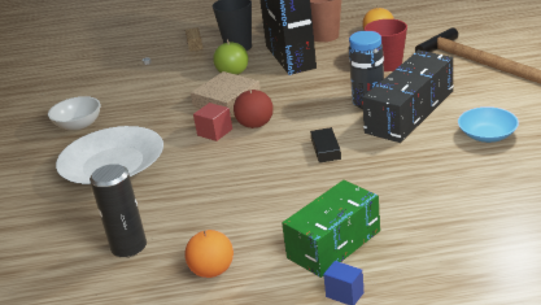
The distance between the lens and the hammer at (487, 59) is 149 centimeters.
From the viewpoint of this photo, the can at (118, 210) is 109 centimeters away.
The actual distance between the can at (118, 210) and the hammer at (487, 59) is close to 80 centimeters.
